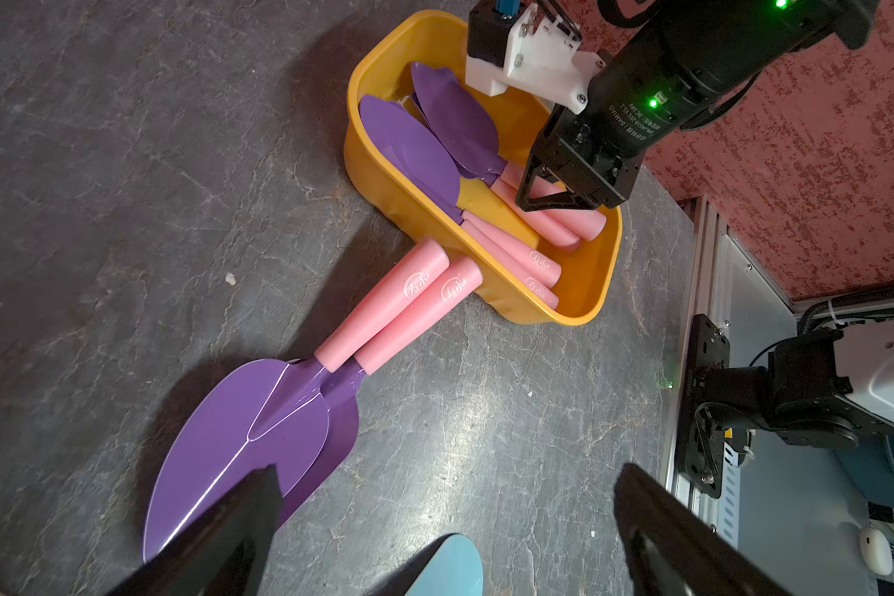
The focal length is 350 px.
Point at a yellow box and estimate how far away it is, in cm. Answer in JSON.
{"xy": [428, 38], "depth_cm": 28.4}
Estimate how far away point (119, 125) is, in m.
0.210
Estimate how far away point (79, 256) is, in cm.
18.7
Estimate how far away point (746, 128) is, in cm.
47.7
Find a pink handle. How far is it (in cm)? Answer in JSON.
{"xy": [422, 266], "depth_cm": 22.5}
